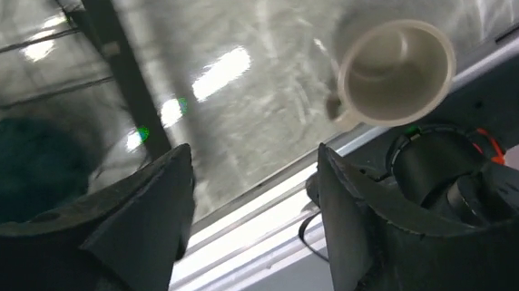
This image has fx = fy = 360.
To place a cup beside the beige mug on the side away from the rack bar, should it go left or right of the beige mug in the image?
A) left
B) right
B
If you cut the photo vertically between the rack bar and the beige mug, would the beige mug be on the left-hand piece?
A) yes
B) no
B
